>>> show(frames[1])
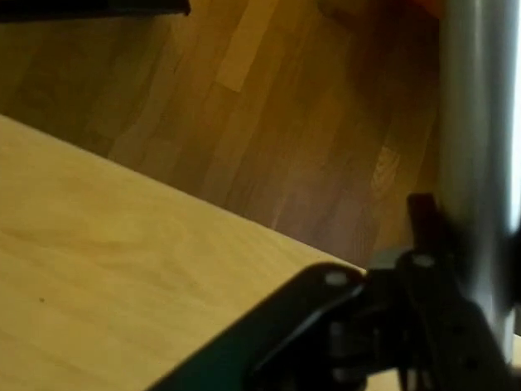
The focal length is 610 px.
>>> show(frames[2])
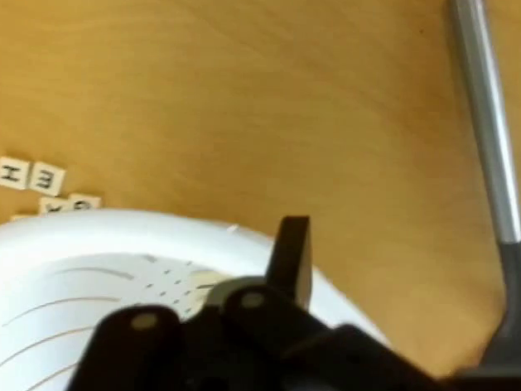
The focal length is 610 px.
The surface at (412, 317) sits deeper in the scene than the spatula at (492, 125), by 6 cm.
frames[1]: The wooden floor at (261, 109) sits 125 cm from the camera.
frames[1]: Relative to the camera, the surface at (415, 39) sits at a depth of 139 cm.
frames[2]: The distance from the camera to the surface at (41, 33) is 40 cm.
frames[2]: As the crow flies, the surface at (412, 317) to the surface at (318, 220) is 9 cm.
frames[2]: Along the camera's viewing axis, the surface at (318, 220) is 40 cm out.
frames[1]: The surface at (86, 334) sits 38 cm from the camera.
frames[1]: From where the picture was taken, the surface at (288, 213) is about 126 cm away.
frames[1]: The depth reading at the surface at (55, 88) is 112 cm.
